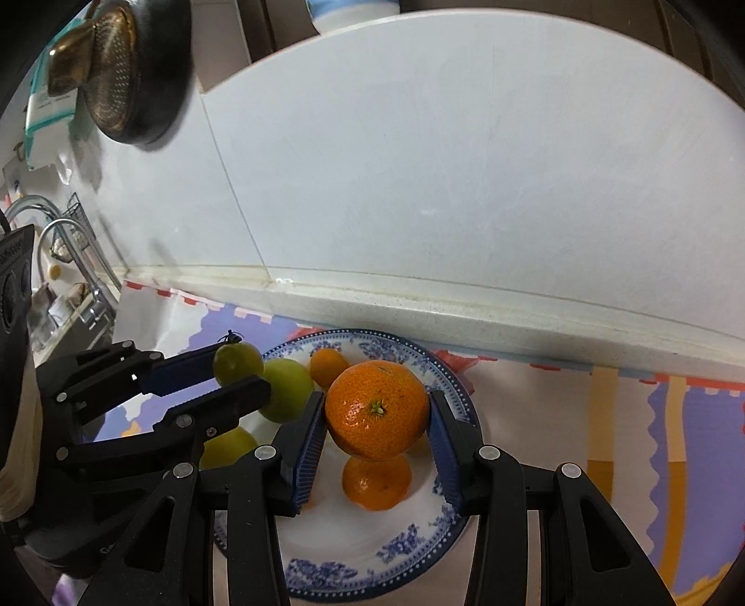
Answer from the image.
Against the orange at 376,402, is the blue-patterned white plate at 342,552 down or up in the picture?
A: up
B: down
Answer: B
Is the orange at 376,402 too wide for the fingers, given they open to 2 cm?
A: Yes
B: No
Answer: A
